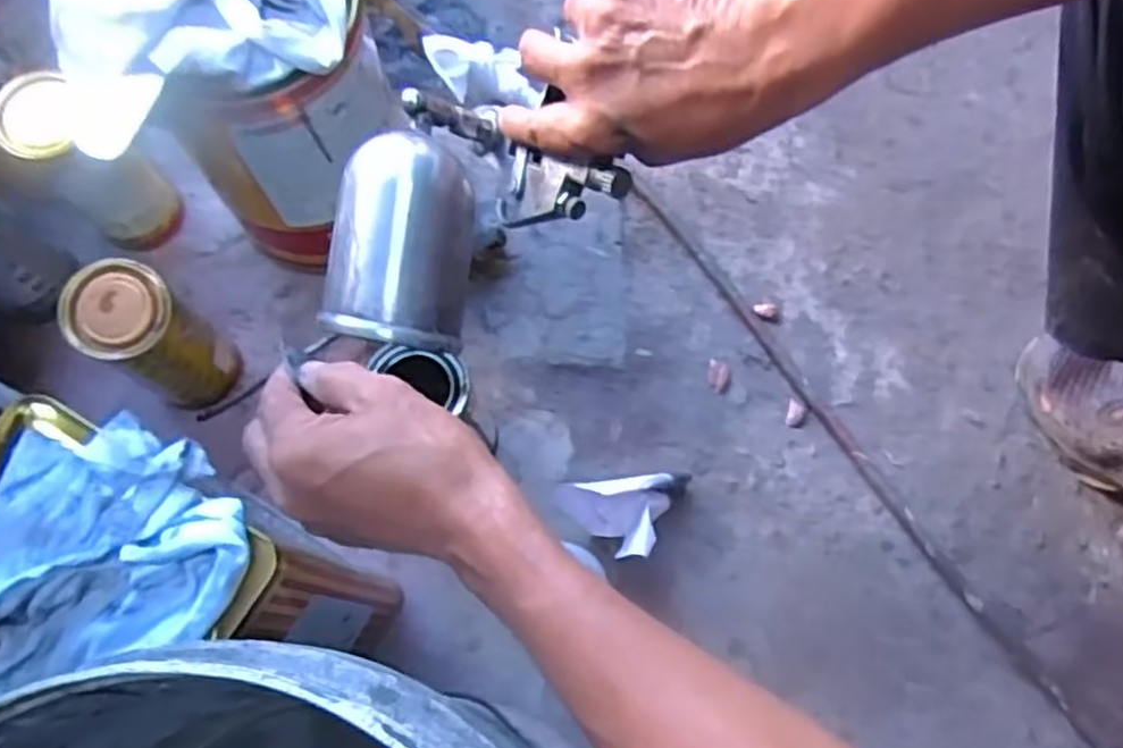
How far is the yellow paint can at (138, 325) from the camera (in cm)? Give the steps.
Endpoints: (77, 271), (218, 406)
Physical span: about 15.2 cm
Apparent span = sqrt((218 - 77)^2 + (406 - 271)^2) = 195 px
Focal length: about 790 px
Depth = focal length * physical span / apparent span = 790 * 15.2 / 195 = 61.6 cm
